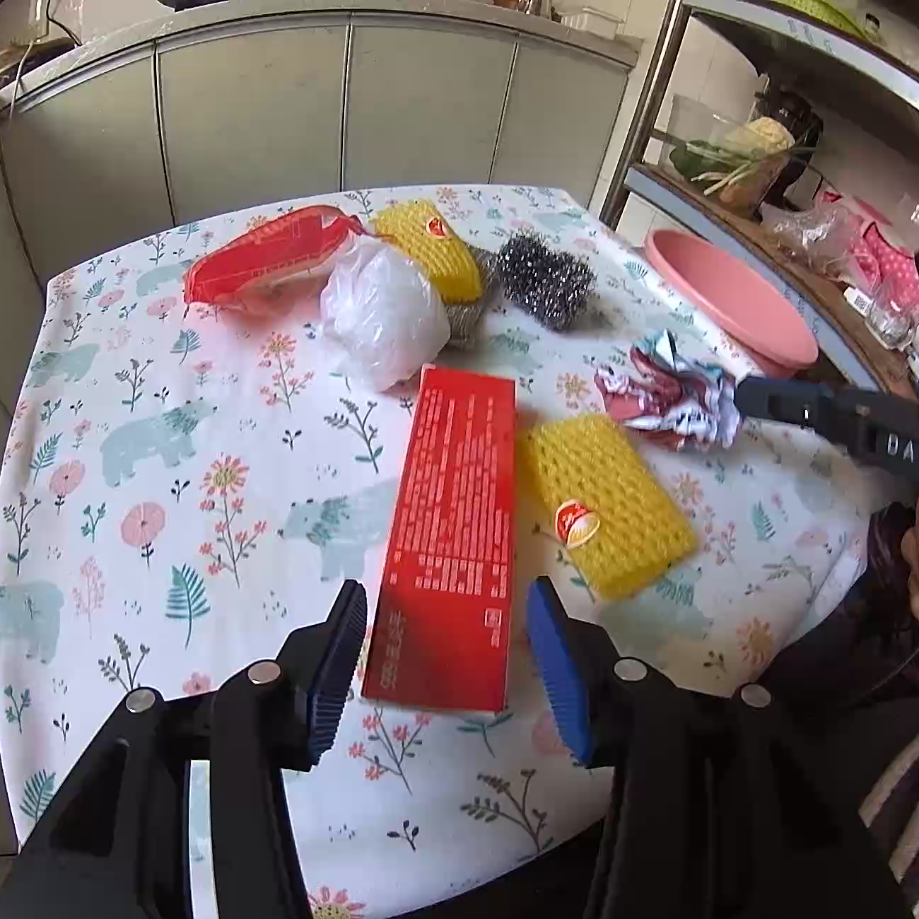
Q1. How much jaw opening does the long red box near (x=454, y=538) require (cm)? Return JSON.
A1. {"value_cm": 4.0}

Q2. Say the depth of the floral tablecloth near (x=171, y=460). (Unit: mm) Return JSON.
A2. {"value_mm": 170}

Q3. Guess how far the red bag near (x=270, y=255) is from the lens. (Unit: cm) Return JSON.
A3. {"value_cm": 19.0}

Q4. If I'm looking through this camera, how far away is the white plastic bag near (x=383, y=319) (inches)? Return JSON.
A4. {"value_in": 7.0}

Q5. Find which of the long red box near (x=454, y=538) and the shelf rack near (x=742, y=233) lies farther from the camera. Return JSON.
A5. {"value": "shelf rack"}

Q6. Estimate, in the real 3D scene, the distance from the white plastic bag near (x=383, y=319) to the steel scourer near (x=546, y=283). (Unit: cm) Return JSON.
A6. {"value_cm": 11.5}

